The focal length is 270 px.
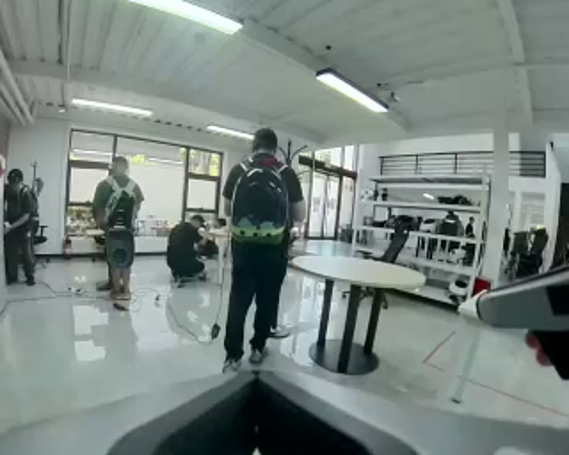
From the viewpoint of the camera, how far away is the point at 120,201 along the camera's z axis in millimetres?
2359

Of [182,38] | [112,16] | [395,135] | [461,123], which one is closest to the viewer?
[112,16]

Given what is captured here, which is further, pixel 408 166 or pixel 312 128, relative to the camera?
pixel 408 166

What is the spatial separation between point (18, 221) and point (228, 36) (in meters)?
3.155

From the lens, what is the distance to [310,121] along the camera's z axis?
4.638 m

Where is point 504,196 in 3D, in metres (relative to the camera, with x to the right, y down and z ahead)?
(3.008, -0.472, 3.211)

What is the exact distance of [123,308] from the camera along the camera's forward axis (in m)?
2.302

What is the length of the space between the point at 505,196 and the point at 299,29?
10.877ft

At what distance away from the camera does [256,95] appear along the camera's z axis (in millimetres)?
3707

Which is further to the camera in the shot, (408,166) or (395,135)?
(408,166)

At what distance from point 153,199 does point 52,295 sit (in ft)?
10.320

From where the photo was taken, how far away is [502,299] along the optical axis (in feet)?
0.497

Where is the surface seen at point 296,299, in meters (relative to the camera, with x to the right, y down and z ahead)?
(0.150, 0.892, 3.263)

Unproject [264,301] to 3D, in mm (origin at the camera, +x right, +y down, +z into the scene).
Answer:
(-127, 469, 1661)

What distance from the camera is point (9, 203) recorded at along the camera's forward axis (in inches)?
90.48

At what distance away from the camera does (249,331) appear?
221.8 cm

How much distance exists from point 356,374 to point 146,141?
533.5cm

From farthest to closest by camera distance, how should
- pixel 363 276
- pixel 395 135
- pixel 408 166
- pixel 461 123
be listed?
pixel 408 166
pixel 395 135
pixel 461 123
pixel 363 276

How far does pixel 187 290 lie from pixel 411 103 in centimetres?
396.7

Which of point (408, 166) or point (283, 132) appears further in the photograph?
point (408, 166)

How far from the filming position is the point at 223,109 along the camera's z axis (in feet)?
12.926

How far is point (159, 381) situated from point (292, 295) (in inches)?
87.43

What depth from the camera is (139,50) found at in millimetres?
2452
